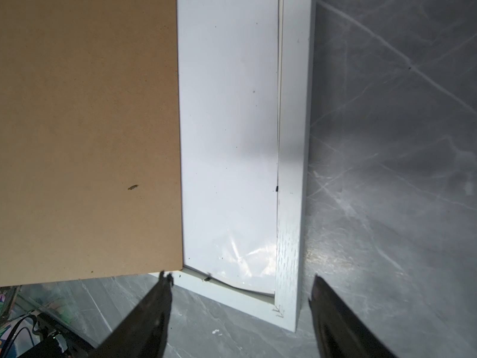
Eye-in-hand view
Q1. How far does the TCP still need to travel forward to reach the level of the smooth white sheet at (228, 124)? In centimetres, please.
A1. 12.6

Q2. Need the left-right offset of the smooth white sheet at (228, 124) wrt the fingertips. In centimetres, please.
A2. left 0.8

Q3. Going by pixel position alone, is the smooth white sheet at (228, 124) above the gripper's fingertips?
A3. yes

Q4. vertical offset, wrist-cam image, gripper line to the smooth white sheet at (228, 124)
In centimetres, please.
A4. up 4.1

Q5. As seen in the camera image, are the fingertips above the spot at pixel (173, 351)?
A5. yes

